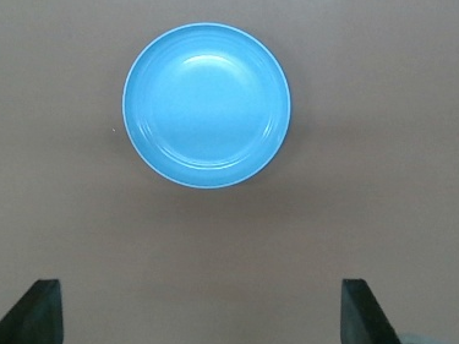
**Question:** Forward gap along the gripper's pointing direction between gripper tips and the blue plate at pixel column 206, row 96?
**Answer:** roughly 41.4 cm

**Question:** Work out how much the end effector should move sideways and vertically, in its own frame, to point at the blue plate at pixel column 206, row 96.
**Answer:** left by 2.2 cm and up by 4.4 cm

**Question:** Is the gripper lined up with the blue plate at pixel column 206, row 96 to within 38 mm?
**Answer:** no

